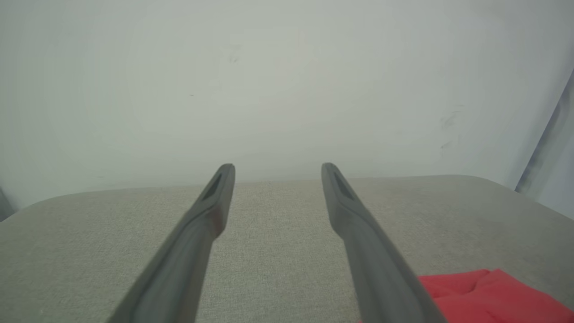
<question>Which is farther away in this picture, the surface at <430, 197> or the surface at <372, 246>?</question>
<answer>The surface at <430, 197></answer>
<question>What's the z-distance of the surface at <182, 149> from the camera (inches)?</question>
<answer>24.2 in</answer>
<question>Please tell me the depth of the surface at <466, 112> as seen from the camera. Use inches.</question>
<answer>29.5 in</answer>
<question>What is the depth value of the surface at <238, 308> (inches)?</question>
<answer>8.7 in</answer>
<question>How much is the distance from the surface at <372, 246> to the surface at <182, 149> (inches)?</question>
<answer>25.0 in</answer>
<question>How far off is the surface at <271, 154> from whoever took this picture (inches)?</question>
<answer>26.4 in</answer>
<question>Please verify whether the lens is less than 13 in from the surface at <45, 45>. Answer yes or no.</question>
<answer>No</answer>
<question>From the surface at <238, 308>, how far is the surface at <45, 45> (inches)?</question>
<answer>27.1 in</answer>
